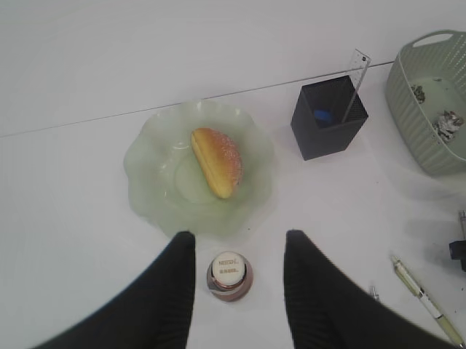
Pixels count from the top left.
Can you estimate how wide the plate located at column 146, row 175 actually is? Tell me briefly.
My estimate is 21.0 centimeters.
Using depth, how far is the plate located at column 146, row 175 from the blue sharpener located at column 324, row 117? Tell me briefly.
approx 28.3 centimeters
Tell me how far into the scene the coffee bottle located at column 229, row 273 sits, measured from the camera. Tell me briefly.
That's 34.9 centimeters.
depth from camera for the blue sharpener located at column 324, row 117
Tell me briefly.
I'd estimate 55.2 centimeters.
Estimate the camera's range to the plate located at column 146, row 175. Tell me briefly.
It's roughly 52.7 centimeters from the lens.
